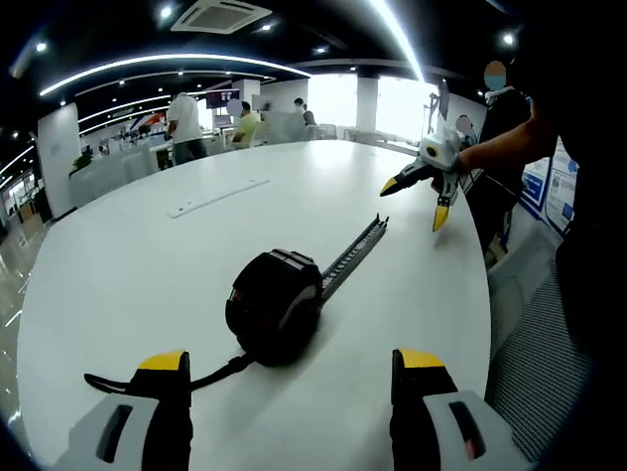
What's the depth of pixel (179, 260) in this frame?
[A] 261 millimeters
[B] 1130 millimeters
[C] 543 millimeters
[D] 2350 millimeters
[A] 261 millimeters
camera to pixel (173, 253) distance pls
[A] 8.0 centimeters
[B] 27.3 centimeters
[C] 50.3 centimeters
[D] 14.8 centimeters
[B] 27.3 centimeters
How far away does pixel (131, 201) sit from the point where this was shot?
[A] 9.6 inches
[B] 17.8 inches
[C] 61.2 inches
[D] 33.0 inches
[B] 17.8 inches
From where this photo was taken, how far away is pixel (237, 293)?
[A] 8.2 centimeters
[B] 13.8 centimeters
[B] 13.8 centimeters
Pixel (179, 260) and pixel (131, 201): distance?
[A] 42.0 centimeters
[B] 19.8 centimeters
[A] 42.0 centimeters
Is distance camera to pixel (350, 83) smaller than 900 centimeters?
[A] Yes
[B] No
[A] Yes
